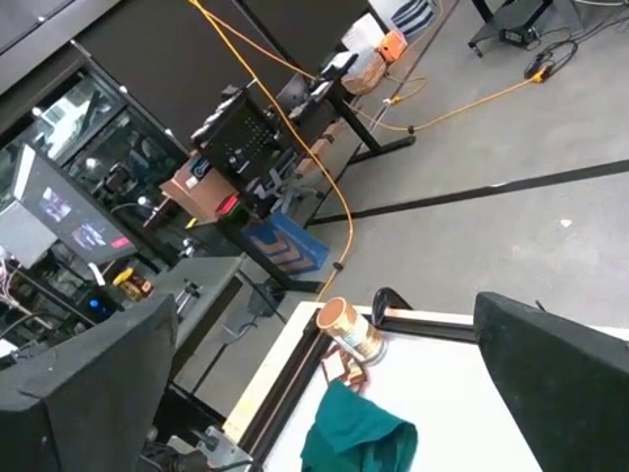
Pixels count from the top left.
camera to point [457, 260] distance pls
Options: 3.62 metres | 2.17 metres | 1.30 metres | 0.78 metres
2.17 metres
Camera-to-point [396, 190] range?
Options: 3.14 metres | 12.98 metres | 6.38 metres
3.14 metres
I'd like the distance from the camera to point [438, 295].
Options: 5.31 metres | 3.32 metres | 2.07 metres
2.07 metres
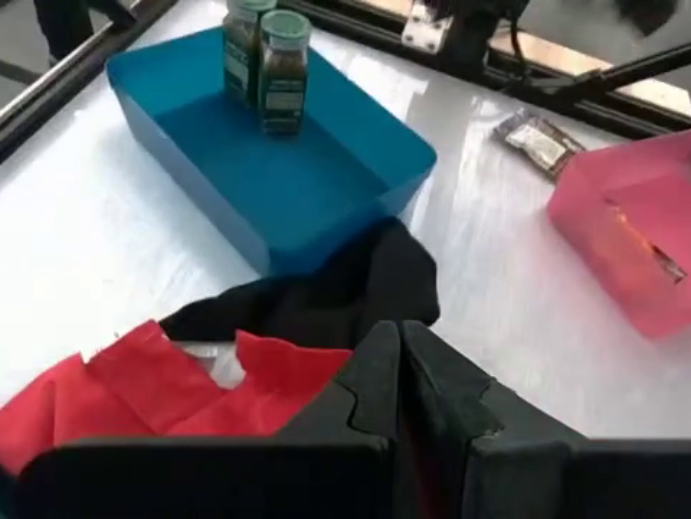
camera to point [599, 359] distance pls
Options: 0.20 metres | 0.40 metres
0.40 metres
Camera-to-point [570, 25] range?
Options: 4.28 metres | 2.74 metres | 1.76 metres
2.74 metres
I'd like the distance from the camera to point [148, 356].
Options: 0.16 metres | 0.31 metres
0.31 metres
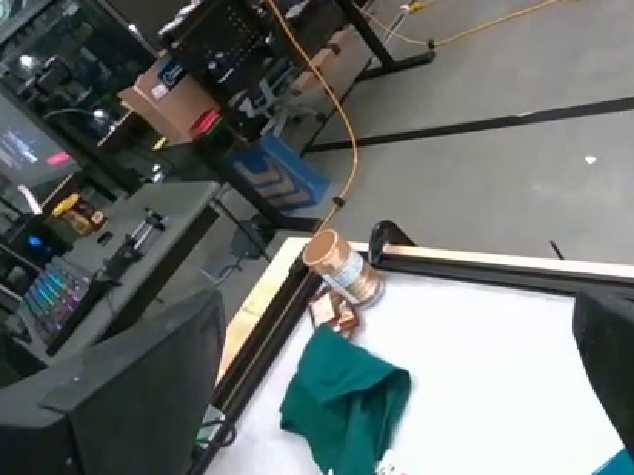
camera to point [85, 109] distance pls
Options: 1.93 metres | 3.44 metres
3.44 metres
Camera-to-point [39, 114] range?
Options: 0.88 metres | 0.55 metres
0.88 metres
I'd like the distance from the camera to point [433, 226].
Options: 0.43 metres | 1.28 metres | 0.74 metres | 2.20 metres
2.20 metres
